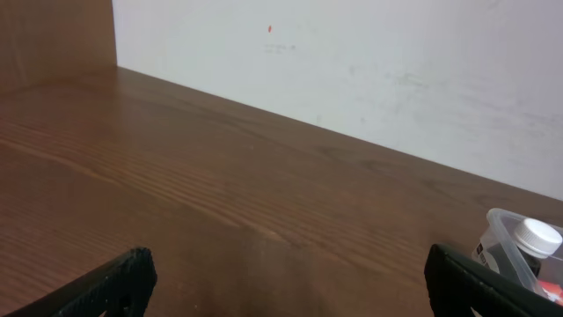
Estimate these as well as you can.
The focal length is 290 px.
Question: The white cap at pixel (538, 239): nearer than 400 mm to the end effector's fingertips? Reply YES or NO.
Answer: YES.

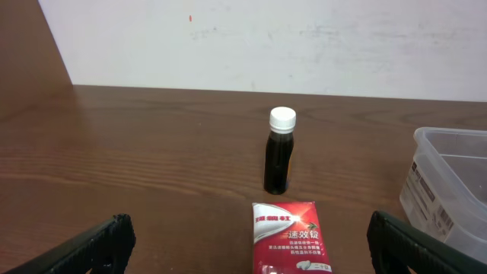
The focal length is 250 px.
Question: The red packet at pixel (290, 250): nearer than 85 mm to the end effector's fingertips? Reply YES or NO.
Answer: NO.

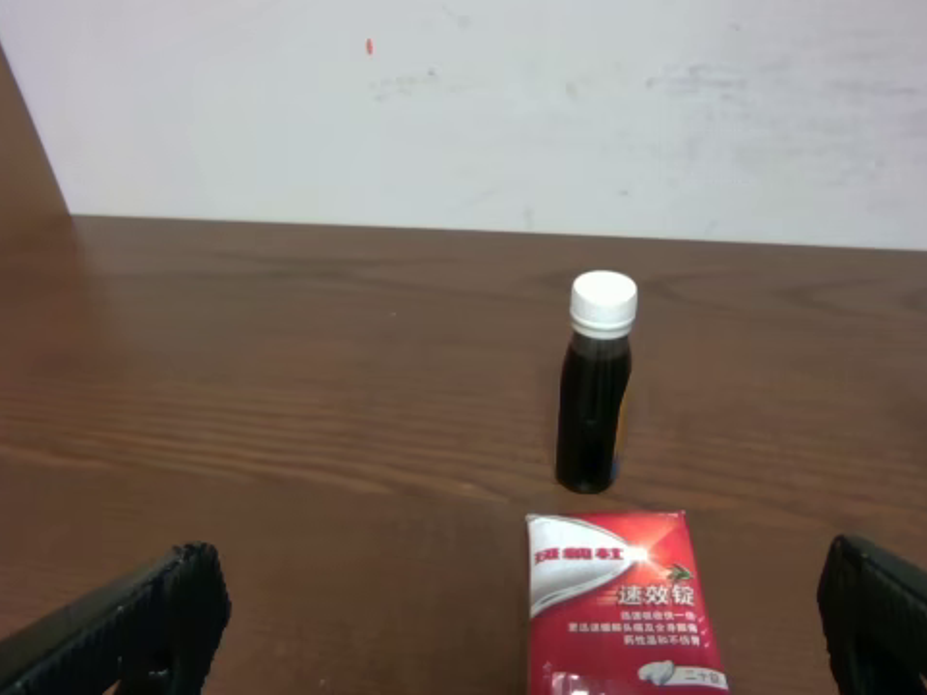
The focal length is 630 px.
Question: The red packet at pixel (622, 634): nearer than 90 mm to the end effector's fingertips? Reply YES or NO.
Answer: NO.

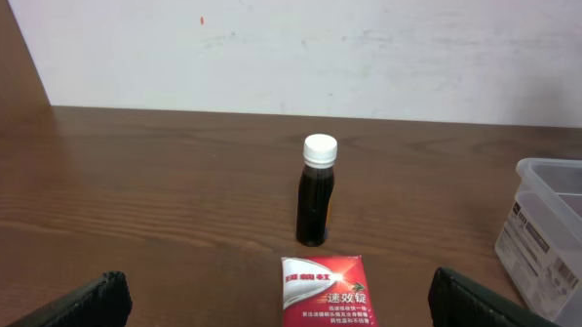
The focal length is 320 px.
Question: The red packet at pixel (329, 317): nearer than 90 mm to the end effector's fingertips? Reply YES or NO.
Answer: NO.

